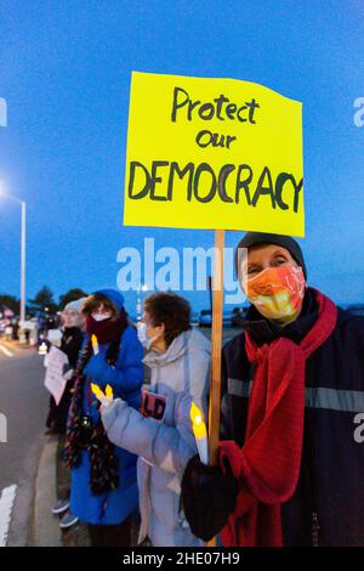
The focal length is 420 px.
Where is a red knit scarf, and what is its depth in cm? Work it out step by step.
Location: (273, 434)
Edge pixels: (246, 543), (312, 288)
Size in the image = √((312 − 246)² + (543 − 288)²) = 263 px
Physical size ≈ 72.0 cm
Distance = focal length × physical size / size in the image = 420 × 72.0 / 263 = 115.0 cm
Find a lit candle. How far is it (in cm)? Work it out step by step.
Location: (199, 433)
Edge pixels: (193, 402), (206, 464)
Size in the image = √((206 − 193)² + (464 − 402)²) = 63 px
Physical size ≈ 15.8 cm
Distance = focal length × physical size / size in the image = 420 × 15.8 / 63 = 105.3 cm
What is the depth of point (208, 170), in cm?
125.8
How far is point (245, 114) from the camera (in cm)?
129.8
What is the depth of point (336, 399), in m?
1.160
